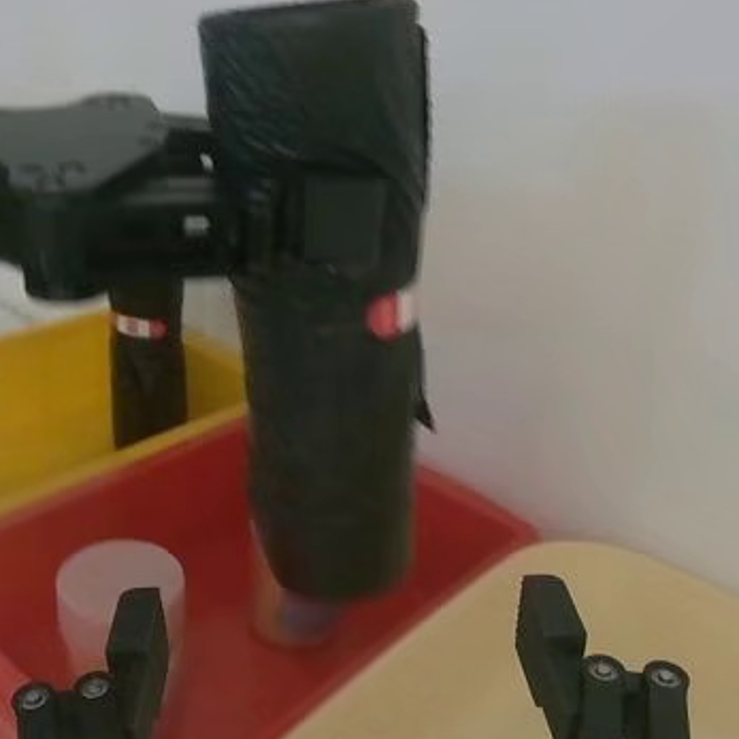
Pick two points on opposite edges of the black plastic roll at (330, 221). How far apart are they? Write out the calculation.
Physical size: about 15.8 cm
Opposite edges: (309, 5), (368, 594)
Size in pixels = sqrt((368 - 309)^2 + (594 - 5)^2) = 592 px
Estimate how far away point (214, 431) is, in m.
0.454
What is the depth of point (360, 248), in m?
0.198
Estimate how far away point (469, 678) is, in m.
0.373
